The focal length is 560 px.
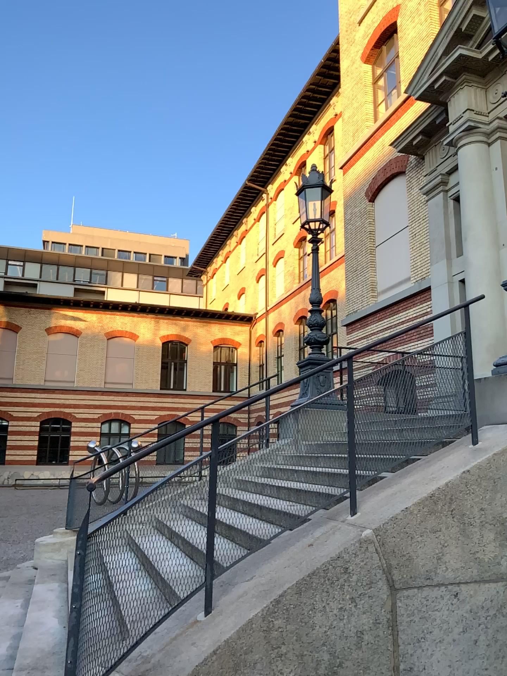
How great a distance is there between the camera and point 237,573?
3143mm

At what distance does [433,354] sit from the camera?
3.94 m

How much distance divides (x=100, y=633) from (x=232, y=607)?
72cm

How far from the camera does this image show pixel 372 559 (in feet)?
10.2

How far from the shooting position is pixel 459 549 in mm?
3322

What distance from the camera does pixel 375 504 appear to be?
3.38 meters

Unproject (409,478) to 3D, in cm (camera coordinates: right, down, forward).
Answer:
(100, 94, 358)

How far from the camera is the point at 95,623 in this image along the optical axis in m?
2.33

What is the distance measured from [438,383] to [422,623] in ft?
5.04

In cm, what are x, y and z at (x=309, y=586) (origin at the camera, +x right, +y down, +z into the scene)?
(29, 132, 291)

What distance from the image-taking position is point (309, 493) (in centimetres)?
331

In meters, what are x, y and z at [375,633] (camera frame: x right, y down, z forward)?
(0.66, 1.63, 3.02)

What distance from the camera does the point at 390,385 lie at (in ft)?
12.3

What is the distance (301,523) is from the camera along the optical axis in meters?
3.40
